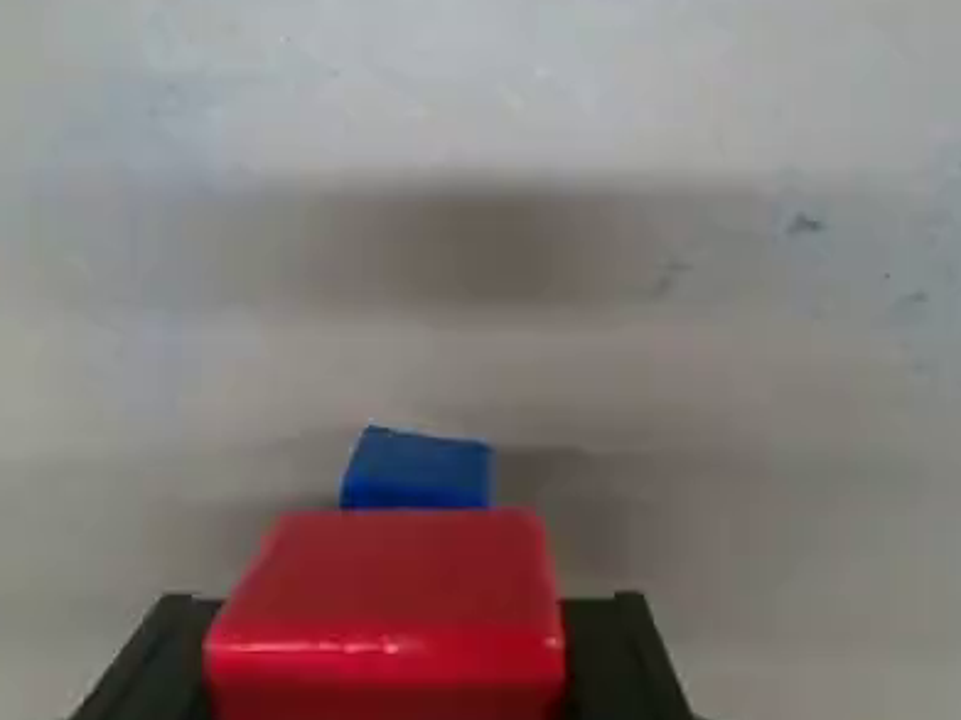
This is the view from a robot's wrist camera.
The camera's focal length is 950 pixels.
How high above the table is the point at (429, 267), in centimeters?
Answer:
0.0
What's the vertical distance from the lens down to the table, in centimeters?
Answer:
21.7
